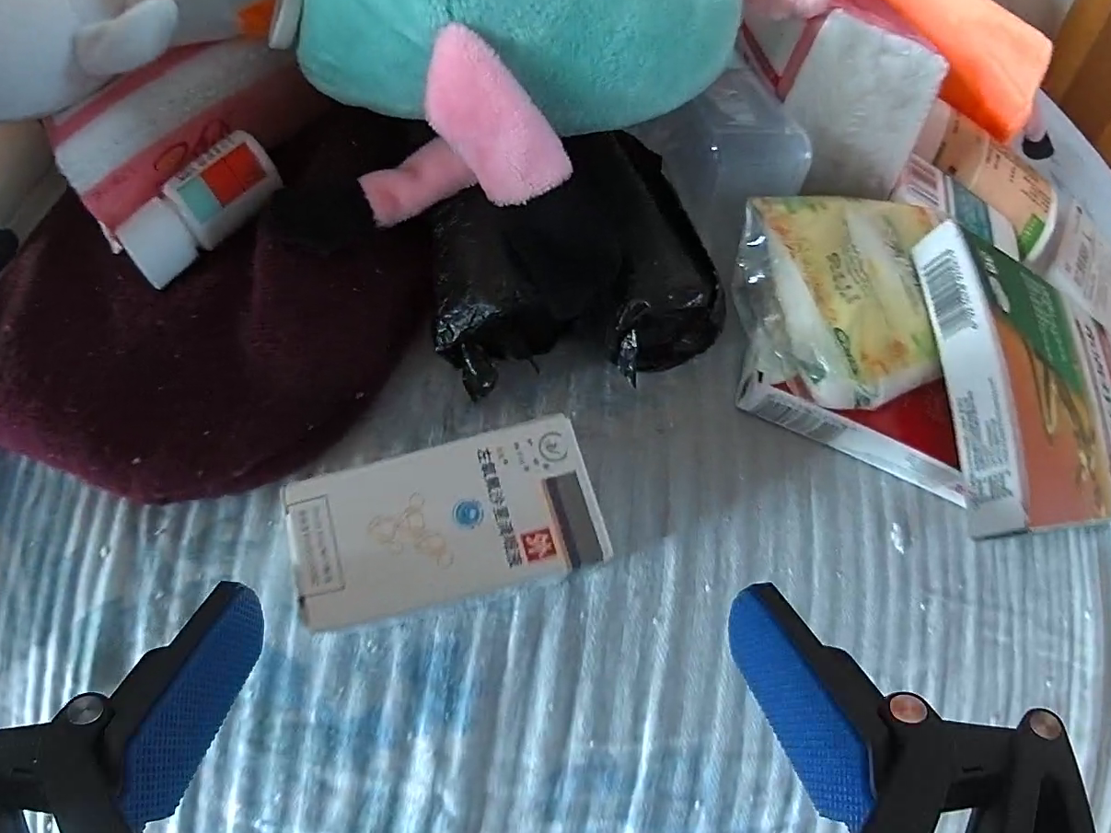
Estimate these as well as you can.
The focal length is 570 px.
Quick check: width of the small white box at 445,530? roughly 1.2 inches
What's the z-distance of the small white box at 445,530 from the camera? roughly 4.1 inches
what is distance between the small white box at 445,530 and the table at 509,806 roughly 2.7 inches
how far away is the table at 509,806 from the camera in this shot roughly 4.2 inches
